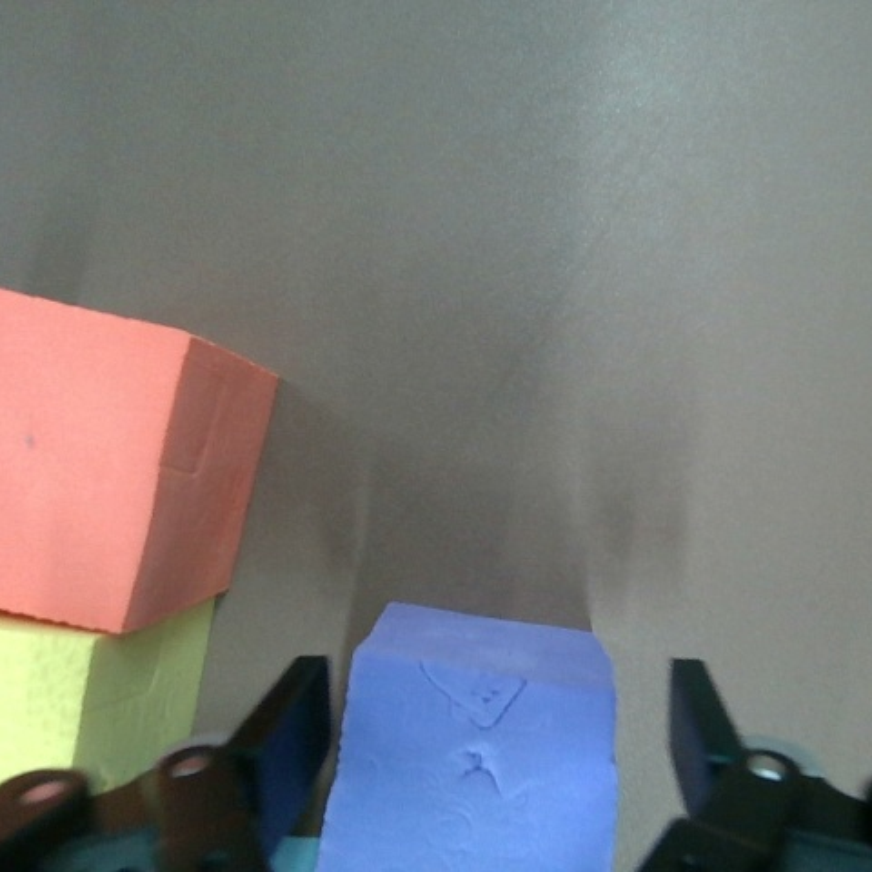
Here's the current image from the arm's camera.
Taken left-right from the claw, the purple block seen at (475, 745) is located 3 millimeters left.
The lateral move that lines the hand up with the yellow block seen at (66, 698) is 81 millimeters left.
Distance from the fingertips to the orange-red block seen at (84, 456): 103 millimeters.
